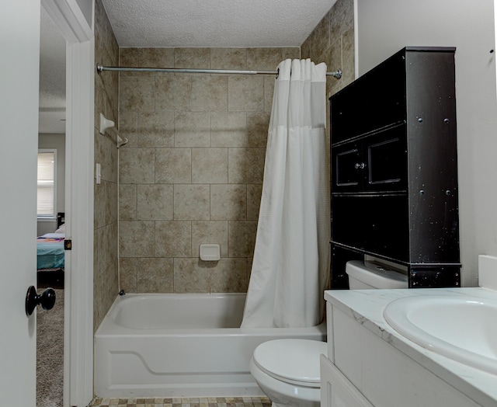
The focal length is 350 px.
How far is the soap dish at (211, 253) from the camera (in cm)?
289.8
